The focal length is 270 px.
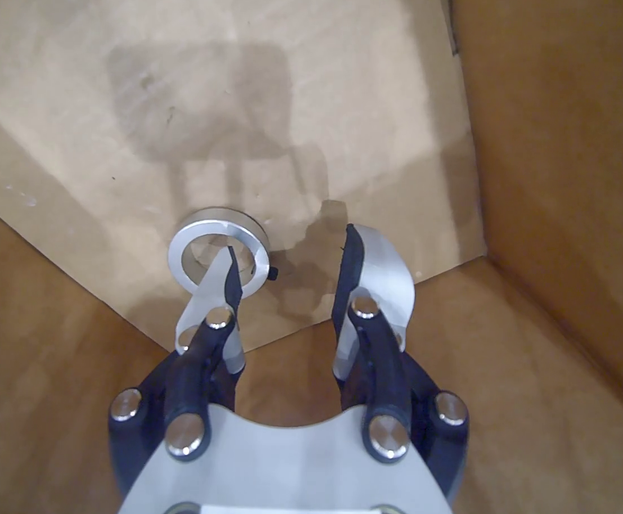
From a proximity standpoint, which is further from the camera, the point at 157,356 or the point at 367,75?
the point at 157,356

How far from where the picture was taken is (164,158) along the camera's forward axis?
112 mm

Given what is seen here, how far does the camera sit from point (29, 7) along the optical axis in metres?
0.074

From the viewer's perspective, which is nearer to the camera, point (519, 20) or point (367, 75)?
point (519, 20)

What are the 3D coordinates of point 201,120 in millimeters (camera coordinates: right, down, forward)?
(-46, -56, 105)

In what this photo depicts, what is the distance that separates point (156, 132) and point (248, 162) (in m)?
0.040

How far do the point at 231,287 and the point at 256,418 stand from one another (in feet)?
0.330

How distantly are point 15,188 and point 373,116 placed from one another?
16.6cm

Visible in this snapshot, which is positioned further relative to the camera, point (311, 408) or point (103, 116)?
point (311, 408)

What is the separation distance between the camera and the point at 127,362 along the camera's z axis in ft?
0.504

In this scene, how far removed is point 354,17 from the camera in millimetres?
91

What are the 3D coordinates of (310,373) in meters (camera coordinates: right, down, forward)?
(-0.001, 0.070, 0.163)

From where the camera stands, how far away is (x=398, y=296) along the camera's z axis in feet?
0.308

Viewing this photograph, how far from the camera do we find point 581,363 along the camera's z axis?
0.107m

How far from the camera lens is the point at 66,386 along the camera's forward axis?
0.389 ft

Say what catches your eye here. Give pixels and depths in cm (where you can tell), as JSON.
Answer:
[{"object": "metal ring", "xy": [217, 228]}, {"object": "box", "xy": [566, 188], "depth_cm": 8.7}]

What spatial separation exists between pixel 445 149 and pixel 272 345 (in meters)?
0.158

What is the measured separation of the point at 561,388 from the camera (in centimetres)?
10.5
